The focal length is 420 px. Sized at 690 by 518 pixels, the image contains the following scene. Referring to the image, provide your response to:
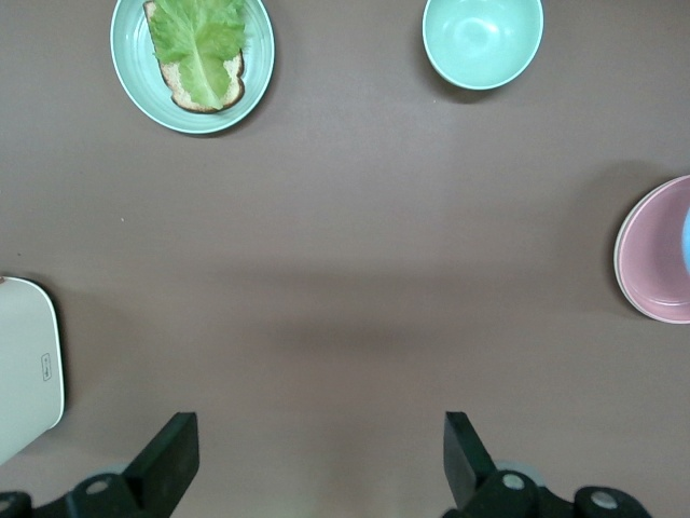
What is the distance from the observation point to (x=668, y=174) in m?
0.54

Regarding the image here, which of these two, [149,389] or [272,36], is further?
[149,389]

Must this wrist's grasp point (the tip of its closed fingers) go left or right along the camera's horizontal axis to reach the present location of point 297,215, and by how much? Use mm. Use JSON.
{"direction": "left", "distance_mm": 58}

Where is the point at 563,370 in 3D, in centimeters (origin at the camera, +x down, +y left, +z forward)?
(15.2, -30.6, 59.1)

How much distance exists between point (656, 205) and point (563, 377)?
0.26 metres

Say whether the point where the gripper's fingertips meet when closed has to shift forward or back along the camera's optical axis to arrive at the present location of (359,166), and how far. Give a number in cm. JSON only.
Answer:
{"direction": "forward", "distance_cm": 38.1}

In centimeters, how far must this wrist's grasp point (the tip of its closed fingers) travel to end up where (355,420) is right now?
48.1

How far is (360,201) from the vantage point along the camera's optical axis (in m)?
0.55

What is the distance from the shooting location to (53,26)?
52.4cm

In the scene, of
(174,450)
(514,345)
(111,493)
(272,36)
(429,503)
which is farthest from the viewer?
(429,503)

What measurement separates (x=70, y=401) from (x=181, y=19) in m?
0.56

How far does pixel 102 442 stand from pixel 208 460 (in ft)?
0.54

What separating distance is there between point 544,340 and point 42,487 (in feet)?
2.62

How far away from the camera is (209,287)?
58.3cm

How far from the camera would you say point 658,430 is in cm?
60.2

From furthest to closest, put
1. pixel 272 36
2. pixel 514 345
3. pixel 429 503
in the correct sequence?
pixel 429 503
pixel 514 345
pixel 272 36

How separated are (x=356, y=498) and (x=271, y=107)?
58.2cm

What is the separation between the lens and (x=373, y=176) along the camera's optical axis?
547 mm

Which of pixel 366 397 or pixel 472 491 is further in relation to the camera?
pixel 366 397

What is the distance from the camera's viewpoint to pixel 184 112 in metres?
0.53

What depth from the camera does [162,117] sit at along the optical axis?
52.6 cm

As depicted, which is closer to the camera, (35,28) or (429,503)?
(35,28)

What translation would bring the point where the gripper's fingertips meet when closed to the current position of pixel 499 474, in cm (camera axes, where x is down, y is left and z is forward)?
(-0.7, -5.0, -5.5)

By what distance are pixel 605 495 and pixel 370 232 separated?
1.561 feet

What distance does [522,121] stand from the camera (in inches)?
20.84

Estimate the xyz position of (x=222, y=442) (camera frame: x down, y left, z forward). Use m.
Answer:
(0.271, 0.190, 0.629)

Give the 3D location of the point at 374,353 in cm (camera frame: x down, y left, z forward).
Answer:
(12.7, -3.7, 59.4)
